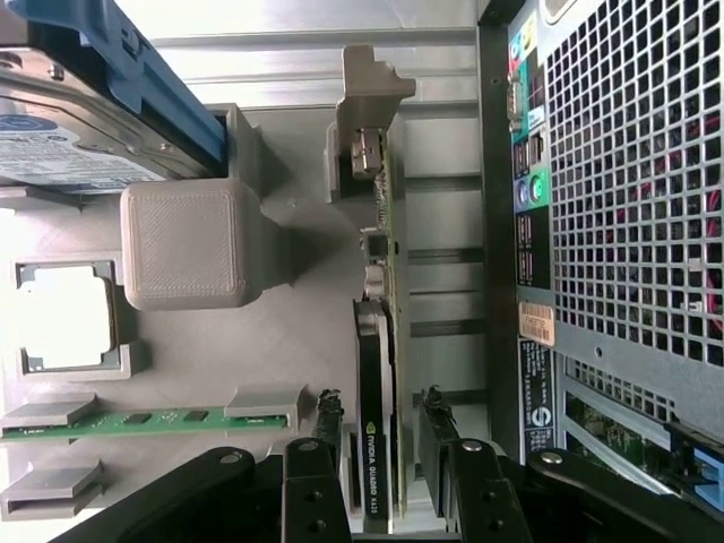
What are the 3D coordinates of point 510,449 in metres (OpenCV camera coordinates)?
(0.080, 0.092, 0.236)

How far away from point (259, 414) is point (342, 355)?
5.2 centimetres

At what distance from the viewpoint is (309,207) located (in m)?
0.24

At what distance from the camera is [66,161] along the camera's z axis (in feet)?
0.53

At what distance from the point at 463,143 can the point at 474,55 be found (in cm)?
4.8

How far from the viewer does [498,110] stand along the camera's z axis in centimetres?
22.5

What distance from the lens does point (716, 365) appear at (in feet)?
0.35

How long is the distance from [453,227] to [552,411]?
110 millimetres

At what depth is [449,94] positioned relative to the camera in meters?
0.24

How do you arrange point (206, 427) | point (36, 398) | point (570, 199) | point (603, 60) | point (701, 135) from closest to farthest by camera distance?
point (701, 135) < point (603, 60) < point (570, 199) < point (206, 427) < point (36, 398)

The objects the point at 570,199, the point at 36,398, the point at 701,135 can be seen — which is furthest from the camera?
the point at 36,398

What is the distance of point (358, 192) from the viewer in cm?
22.9

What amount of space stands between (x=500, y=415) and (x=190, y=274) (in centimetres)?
19.3

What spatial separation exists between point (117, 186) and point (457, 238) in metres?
0.17

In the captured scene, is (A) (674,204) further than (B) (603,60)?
No

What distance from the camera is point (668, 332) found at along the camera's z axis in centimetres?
12.3

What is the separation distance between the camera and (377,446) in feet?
0.54

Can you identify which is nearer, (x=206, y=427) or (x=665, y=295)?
(x=665, y=295)

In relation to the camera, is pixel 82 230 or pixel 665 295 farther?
pixel 82 230

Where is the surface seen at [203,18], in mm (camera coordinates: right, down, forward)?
(-85, -139, 238)

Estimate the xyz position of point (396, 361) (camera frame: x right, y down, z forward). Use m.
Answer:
(0.013, 0.031, 0.165)

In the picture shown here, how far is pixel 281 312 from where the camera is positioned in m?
0.24

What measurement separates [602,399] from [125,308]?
23.1 cm
